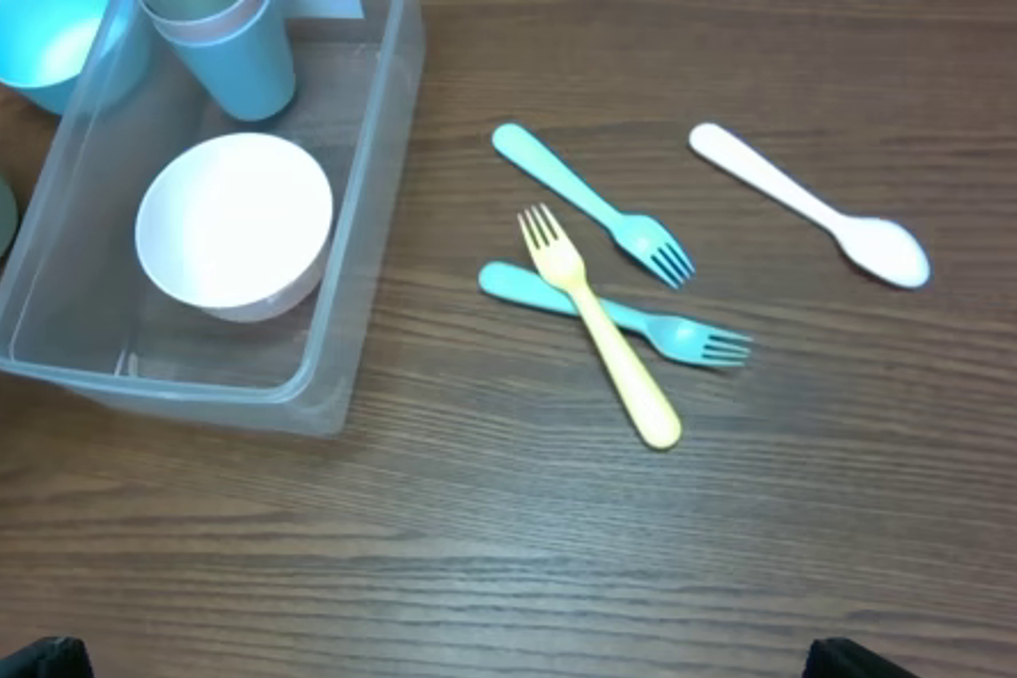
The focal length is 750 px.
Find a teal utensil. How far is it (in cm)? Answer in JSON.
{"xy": [640, 232], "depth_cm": 43.7}
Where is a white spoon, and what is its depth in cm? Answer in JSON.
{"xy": [876, 241], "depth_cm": 41.2}
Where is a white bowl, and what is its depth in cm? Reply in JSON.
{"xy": [234, 221], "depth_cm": 46.7}
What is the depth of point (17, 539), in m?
0.455
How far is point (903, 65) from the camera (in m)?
0.455
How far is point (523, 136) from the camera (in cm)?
47.7
